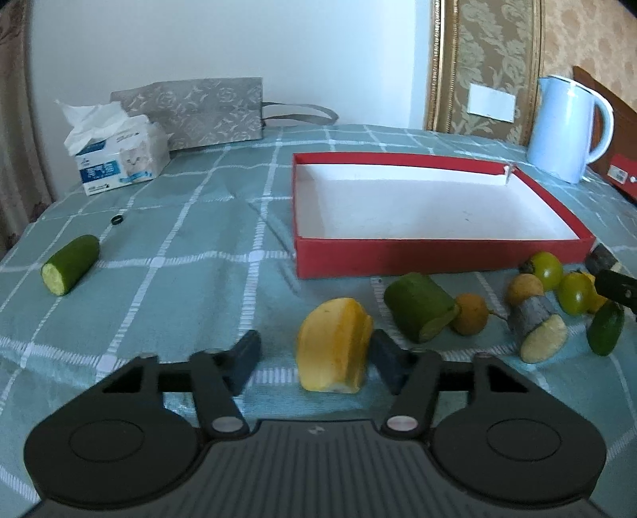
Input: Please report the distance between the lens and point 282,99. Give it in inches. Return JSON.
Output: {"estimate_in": 27.7}
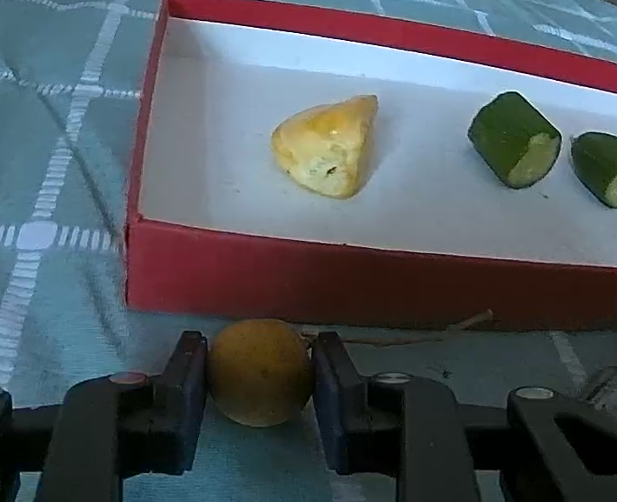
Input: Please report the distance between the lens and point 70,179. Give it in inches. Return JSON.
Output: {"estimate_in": 8.8}
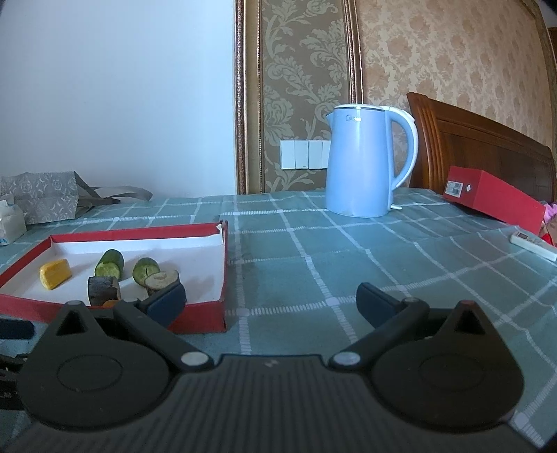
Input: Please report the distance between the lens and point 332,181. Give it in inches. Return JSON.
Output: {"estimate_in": 21.2}
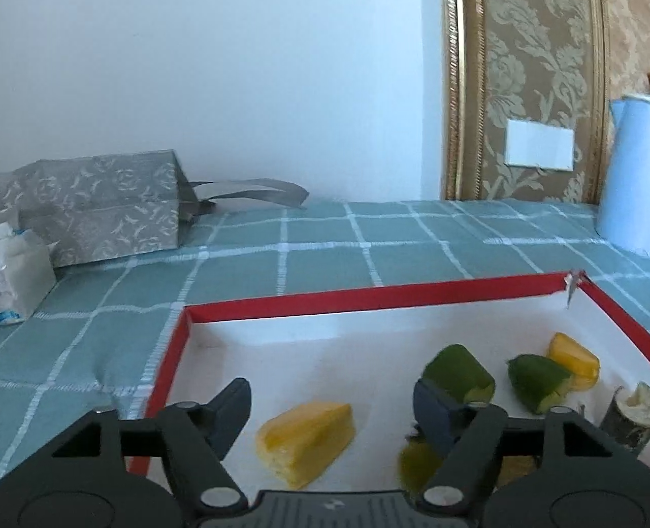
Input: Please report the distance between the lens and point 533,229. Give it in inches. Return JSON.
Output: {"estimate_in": 18.5}
